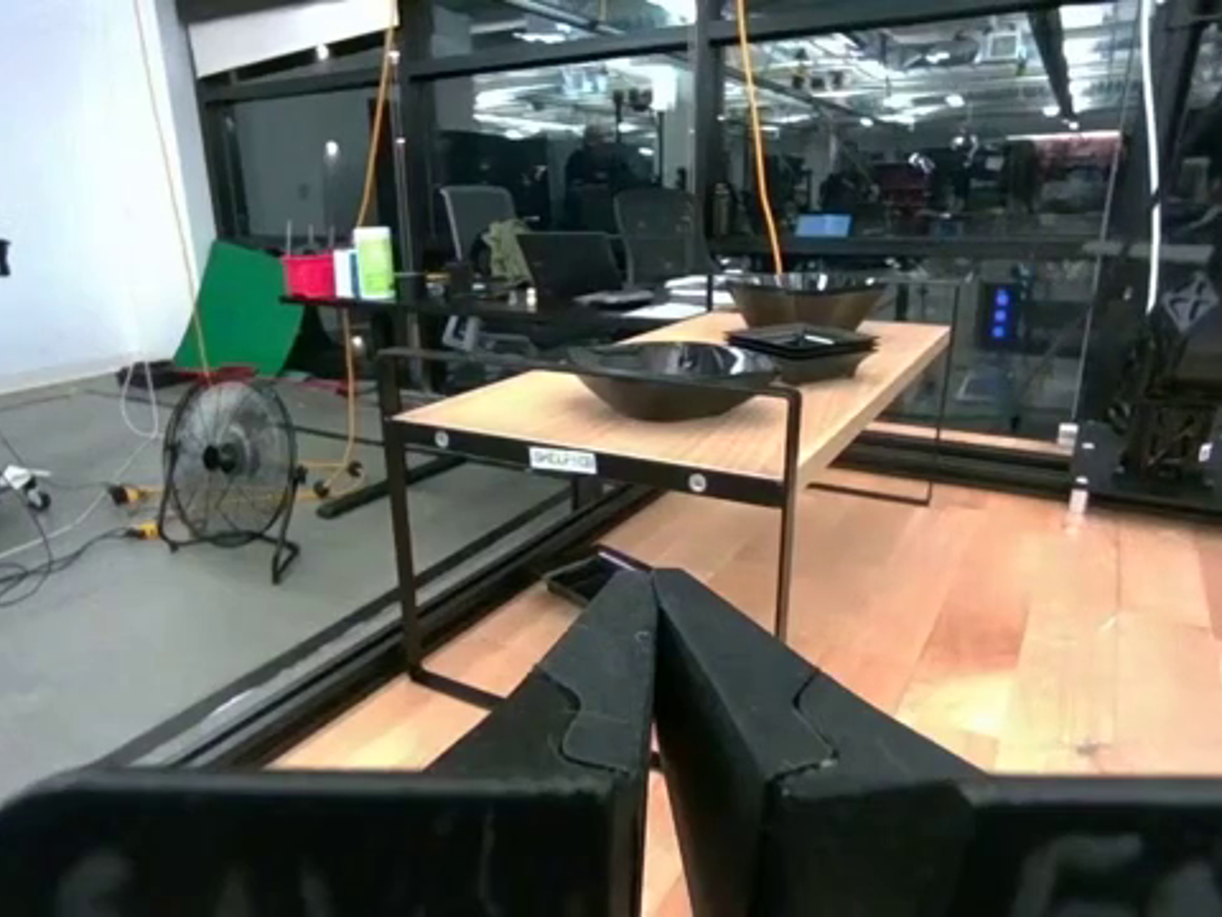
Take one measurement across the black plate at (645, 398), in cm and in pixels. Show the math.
Physical size ≈ 9.2 cm
Edge pixels: (581, 380), (772, 380)
Apparent size = 772 - 581 = 191 px
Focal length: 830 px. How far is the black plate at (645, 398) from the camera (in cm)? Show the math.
Depth = focal length × physical size / apparent size = 830 × 9.2 / 191 = 40.0 cm
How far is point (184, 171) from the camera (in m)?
4.649
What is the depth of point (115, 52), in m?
4.263
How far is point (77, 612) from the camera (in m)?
2.517
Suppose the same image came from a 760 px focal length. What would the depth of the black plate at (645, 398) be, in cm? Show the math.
Depth = focal length × physical size / apparent size = 760 × 9.2 / 191 = 36.6 cm
